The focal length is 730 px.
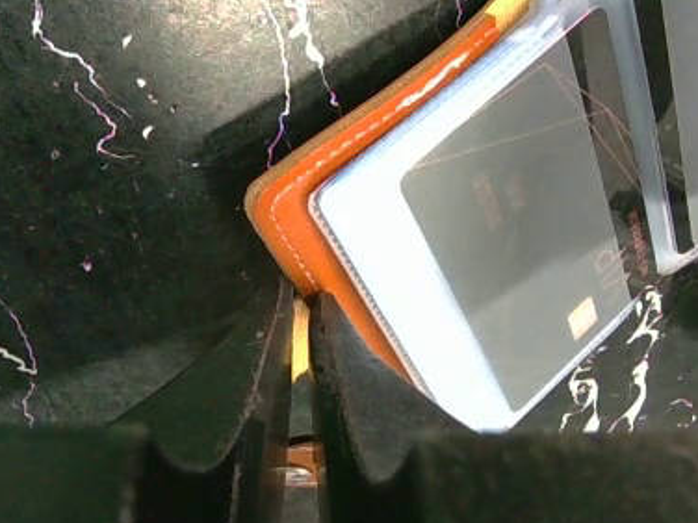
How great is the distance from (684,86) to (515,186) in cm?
4.7

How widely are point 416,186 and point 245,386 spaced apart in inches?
2.21

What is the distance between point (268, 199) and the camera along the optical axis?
0.125 metres

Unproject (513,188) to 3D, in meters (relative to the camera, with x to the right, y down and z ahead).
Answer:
(0.033, -0.015, 0.147)

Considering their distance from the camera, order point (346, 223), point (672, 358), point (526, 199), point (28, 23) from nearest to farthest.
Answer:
point (28, 23) → point (346, 223) → point (526, 199) → point (672, 358)

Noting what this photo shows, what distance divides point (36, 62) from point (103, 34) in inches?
0.45

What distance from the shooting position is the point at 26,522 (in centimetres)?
3.1

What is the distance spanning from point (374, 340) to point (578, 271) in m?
0.054

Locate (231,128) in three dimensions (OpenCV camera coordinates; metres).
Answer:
(-0.022, -0.024, 0.131)

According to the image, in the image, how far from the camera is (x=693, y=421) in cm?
27.8

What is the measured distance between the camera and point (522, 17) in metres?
0.135

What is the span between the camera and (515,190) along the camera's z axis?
0.147 metres

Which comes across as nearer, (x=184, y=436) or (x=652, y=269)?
(x=184, y=436)

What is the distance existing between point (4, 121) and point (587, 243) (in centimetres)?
12.5

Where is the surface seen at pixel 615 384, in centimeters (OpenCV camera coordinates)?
(8.4, 3.9, 23.9)

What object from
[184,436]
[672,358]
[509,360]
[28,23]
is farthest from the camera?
[672,358]

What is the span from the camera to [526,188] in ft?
0.489

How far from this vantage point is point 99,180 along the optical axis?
12.6 centimetres

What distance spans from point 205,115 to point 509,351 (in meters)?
0.090

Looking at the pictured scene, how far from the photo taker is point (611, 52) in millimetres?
144

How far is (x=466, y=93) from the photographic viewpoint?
13.0 centimetres

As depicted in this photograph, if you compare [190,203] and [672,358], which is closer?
[190,203]

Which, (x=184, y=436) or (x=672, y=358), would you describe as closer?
(x=184, y=436)
